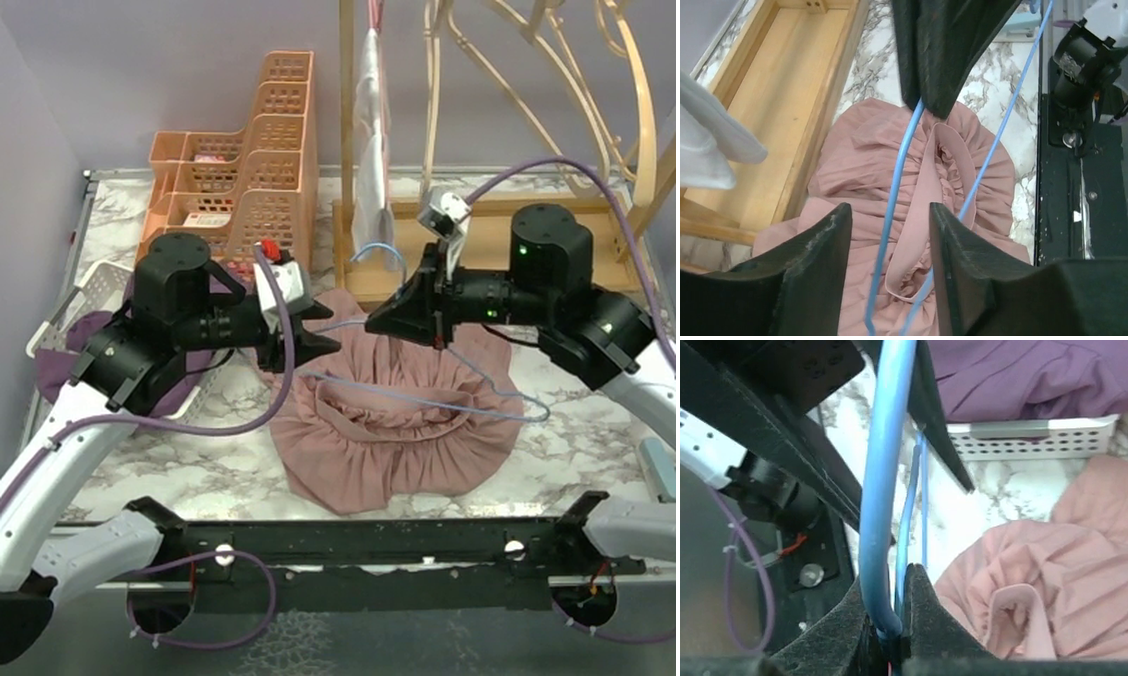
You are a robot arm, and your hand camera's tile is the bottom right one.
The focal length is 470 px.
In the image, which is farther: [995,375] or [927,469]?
[927,469]

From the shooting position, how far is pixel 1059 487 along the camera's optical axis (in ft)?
1.697

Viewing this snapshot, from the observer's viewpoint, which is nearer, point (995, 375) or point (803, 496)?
point (995, 375)

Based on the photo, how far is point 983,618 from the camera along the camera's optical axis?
40.3cm

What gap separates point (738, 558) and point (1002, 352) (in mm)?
415

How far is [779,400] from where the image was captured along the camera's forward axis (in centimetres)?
19.2

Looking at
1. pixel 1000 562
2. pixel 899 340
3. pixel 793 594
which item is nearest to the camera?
pixel 899 340

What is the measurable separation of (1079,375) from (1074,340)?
47 millimetres

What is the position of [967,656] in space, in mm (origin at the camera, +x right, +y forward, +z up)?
(10, 76, -24)

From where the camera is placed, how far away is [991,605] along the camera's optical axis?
383 millimetres

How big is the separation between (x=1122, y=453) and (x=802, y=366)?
16.53 inches

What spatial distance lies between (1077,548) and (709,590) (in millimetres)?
466

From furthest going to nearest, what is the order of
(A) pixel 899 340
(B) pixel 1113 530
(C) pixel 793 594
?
(C) pixel 793 594 → (B) pixel 1113 530 → (A) pixel 899 340

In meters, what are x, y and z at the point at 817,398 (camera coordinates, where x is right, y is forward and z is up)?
(-0.039, 0.217, 0.050)

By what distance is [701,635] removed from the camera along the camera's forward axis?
1.949 ft

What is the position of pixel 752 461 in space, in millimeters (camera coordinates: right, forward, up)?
(-159, 503, 49)

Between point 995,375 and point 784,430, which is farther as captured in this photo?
point 995,375

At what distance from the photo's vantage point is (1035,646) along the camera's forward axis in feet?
1.159

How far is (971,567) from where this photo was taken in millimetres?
427

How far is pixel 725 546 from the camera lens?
639 mm

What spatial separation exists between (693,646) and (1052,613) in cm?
45.1

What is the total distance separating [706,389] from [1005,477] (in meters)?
0.429

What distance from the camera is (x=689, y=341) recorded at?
0.479 ft
